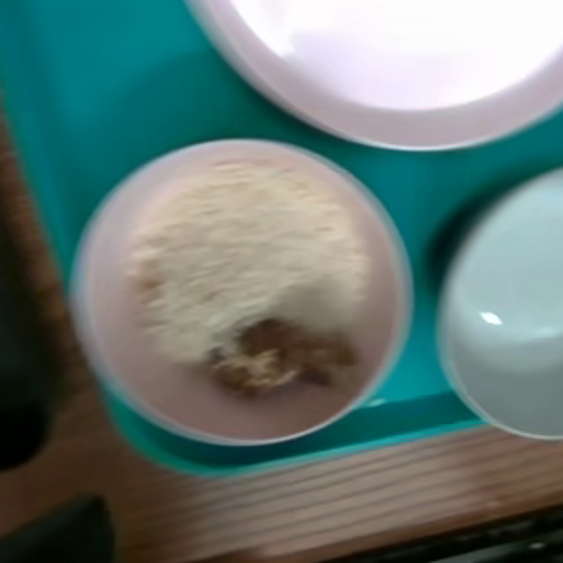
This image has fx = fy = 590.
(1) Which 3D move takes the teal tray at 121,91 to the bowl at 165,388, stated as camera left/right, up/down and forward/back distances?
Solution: Right 12 mm, down 118 mm, forward 16 mm
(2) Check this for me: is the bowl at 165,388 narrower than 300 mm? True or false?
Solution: True
